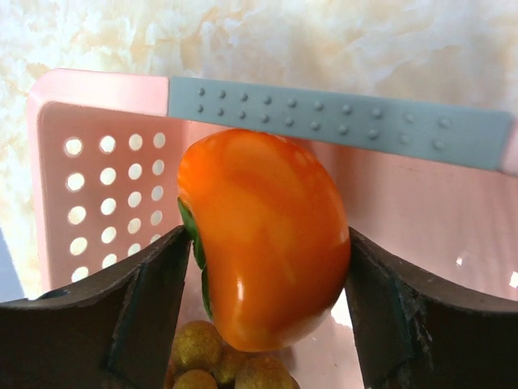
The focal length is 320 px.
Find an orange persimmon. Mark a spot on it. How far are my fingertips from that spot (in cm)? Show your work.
Where the fingertips would meet: pixel (265, 235), depth ≈ 14.9 cm
Orange persimmon: pixel (261, 206), depth ≈ 9.9 cm
Forward = object depth - fingertip depth = 9.9 - 14.9 = -5.0 cm
Right of the fingertips ≈ -0.1 cm
Down from the fingertips ≈ -1.6 cm
Straight-line distance = √(forward² + right² + down²) = √((-5.0)² + (-0.1)² + (-1.6)²) = 5.3 cm
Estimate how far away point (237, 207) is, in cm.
10.1
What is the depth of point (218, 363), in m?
0.166
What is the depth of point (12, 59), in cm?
24.0
